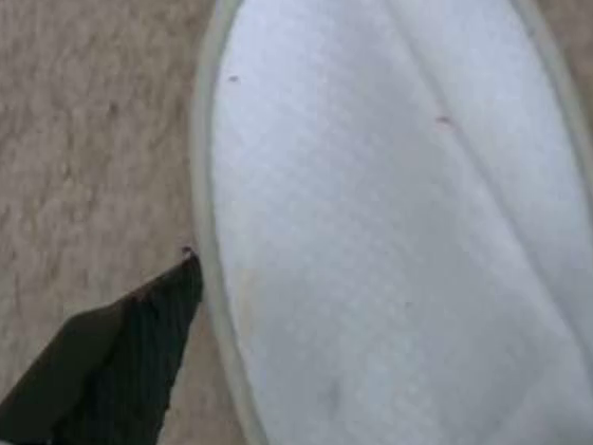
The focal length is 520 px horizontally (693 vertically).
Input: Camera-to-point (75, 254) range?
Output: 16.9 cm
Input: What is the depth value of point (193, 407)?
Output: 15.1 cm
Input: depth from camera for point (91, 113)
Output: 17.6 cm
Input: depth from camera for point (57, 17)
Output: 18.6 cm
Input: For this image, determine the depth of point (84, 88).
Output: 17.8 cm
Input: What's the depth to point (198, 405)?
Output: 15.1 cm
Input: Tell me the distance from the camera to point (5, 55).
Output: 18.8 cm
